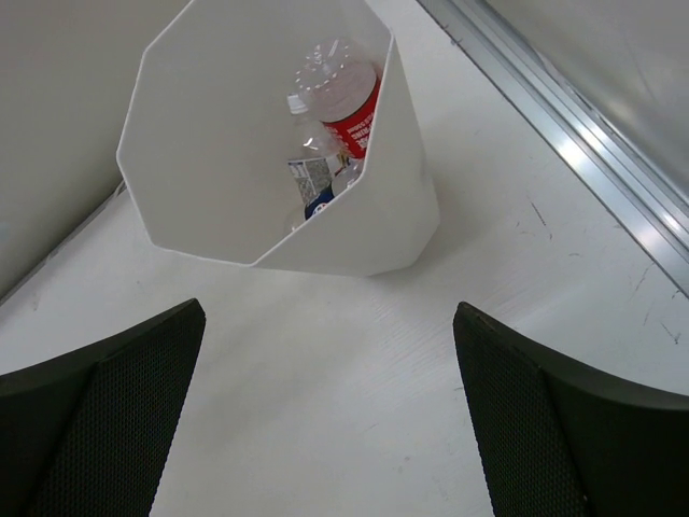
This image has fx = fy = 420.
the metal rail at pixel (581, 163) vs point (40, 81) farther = point (40, 81)
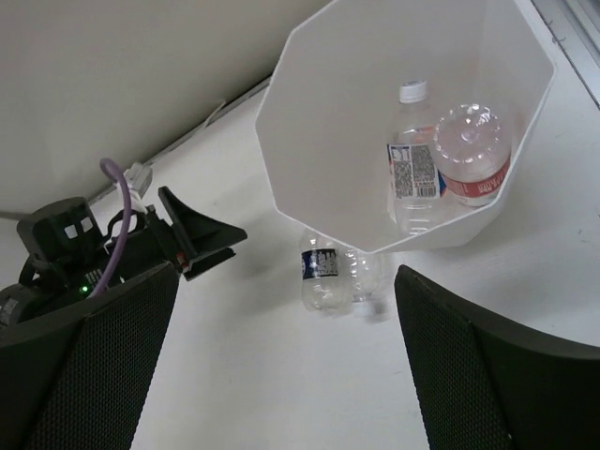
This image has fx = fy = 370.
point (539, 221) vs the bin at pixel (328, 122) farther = point (539, 221)
